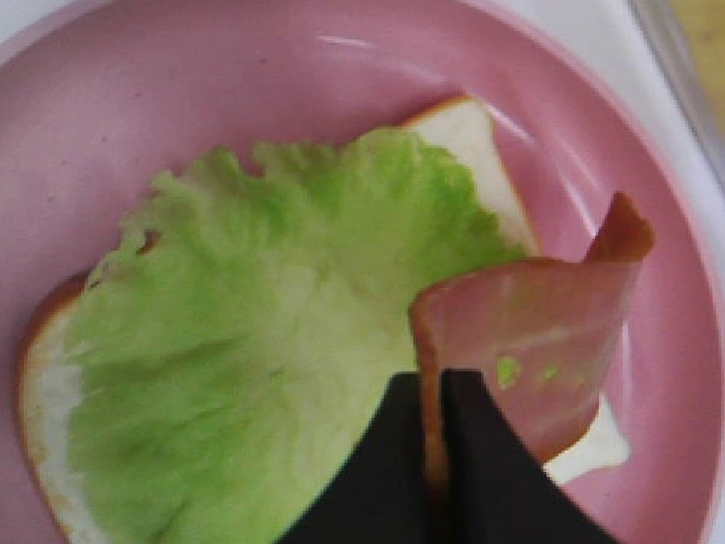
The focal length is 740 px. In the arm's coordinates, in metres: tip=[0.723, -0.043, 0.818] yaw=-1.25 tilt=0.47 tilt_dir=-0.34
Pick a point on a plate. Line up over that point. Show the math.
Plate: at (183, 62)
Going straight down, the gripper lands at: (354, 365)
Error right in the image ~ -0.039 m
Error up in the image ~ 0.072 m
Image right, in the arm's axes = (cos(yaw), sin(yaw)) = (cos(-1.25), sin(-1.25)) = (0.315, -0.949)
Image up, in the arm's axes = (-sin(yaw), cos(yaw)) = (0.949, 0.315)
Move = error right * image right + error up * image up = -0.039 * (0.315, -0.949) + 0.072 * (0.949, 0.315) = (0.056, 0.060) m
Target = tip + move = (0.723, -0.043) + (0.056, 0.060) = (0.779, 0.017) m
Distance to move = sqrt(0.056**2 + 0.060**2) = 0.082 m
Already lined up (within 0.02 m)? 0.082 >= 0.02, so no
